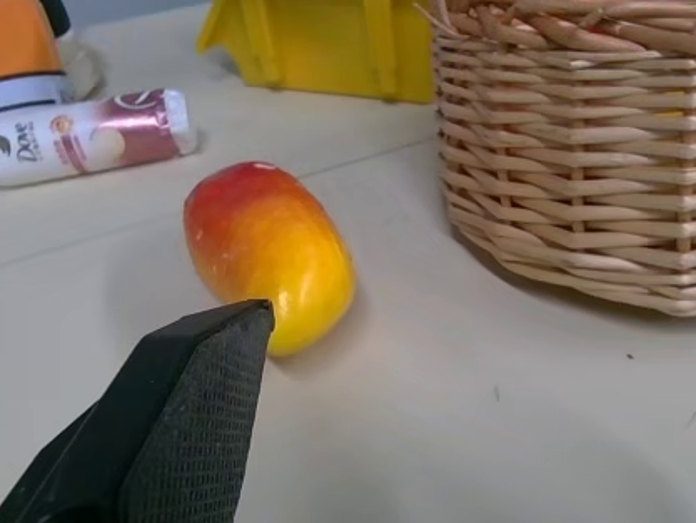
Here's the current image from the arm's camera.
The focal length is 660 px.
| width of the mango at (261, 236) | 4.8 cm |
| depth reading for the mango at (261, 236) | 22.3 cm |
